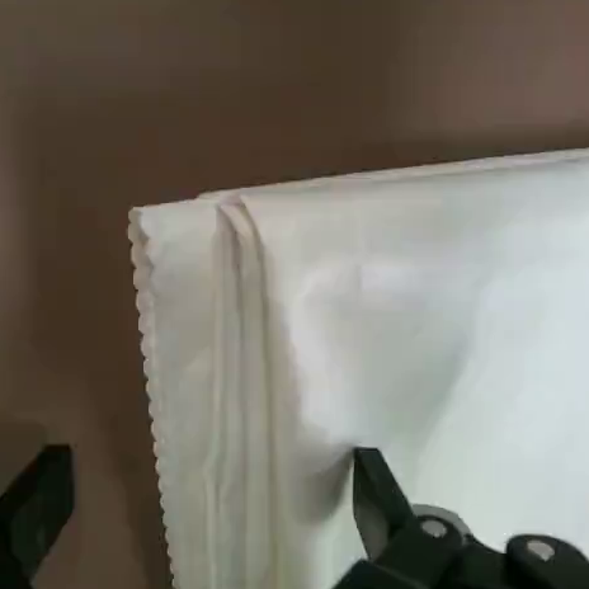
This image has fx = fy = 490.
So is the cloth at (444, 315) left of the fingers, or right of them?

Relative to the gripper, the cloth at (444, 315) is on the right.

